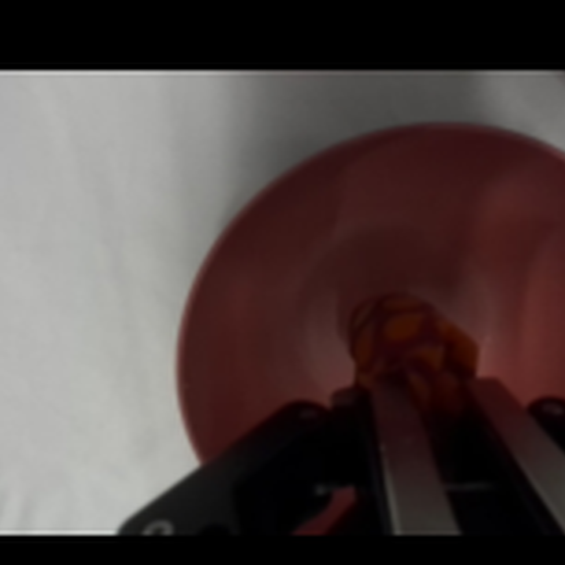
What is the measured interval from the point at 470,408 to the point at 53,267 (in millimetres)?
191

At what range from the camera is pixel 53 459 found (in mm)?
238

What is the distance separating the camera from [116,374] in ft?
0.739

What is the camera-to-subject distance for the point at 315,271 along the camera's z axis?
0.204m

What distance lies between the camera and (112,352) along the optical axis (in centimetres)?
22.3

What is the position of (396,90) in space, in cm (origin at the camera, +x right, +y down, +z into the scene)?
(4.8, -8.0, 18.9)

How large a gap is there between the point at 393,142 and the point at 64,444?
218 mm

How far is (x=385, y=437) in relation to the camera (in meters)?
0.089

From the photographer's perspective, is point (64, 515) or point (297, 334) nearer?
point (297, 334)

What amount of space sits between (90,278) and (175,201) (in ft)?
0.181

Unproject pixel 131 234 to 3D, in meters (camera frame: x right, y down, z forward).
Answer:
(-0.068, -0.021, 0.209)

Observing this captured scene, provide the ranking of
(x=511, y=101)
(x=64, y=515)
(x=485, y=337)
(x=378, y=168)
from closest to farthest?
(x=378, y=168) < (x=511, y=101) < (x=485, y=337) < (x=64, y=515)

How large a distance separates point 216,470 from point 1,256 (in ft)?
0.579

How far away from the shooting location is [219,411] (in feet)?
0.564

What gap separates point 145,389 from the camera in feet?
0.743

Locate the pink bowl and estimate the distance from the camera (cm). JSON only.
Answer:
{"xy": [544, 260], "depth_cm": 18.0}

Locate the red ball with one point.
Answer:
(404, 334)

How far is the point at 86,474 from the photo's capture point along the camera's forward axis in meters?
0.239

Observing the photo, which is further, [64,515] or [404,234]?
[64,515]
